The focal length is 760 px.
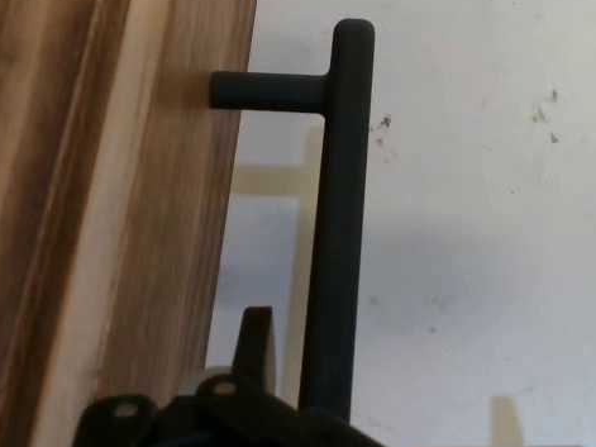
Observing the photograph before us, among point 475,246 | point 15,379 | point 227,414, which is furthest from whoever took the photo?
point 475,246

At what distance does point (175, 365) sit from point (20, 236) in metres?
0.088

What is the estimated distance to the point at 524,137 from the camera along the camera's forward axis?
317mm

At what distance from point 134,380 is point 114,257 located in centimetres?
3.8

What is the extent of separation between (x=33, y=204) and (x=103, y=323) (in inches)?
1.25

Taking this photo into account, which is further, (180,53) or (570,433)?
(570,433)

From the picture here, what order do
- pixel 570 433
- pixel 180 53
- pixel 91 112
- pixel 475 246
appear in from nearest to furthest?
pixel 91 112, pixel 180 53, pixel 570 433, pixel 475 246

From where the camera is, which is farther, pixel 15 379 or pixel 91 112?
pixel 91 112

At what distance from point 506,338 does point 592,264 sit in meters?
0.045

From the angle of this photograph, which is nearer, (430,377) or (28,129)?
(28,129)

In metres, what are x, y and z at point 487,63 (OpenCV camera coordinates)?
(0.083, -0.070, 0.333)

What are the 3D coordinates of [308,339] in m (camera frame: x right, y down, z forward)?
(0.003, 0.034, 0.226)

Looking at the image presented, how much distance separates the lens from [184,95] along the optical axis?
0.232m

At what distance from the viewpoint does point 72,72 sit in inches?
7.37

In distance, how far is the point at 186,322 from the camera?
0.257m

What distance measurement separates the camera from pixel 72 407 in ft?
0.562

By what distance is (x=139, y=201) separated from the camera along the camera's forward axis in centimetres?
19.7

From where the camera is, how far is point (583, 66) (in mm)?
327

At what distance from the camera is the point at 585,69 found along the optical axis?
0.326 m

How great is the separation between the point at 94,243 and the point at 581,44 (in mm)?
242

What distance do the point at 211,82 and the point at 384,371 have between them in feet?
0.403

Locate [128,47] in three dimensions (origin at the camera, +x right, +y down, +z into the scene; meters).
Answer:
(-0.044, -0.046, 0.197)

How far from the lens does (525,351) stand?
0.283 meters
